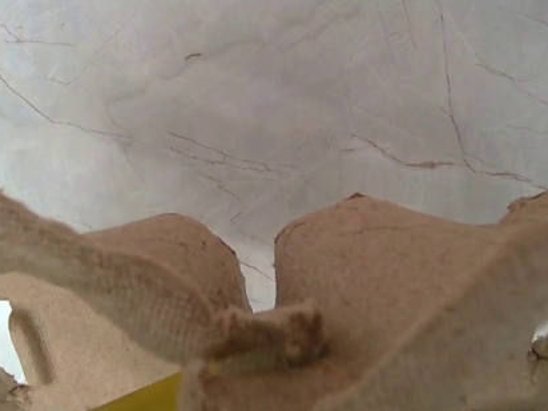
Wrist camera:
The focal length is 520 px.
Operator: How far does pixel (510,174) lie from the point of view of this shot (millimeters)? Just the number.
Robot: 151
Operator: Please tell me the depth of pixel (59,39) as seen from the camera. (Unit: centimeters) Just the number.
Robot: 14.9
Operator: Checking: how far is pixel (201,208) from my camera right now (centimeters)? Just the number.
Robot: 15.7
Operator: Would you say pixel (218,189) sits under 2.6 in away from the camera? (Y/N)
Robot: N
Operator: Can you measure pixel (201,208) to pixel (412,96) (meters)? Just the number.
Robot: 0.069
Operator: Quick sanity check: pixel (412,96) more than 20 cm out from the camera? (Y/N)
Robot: N
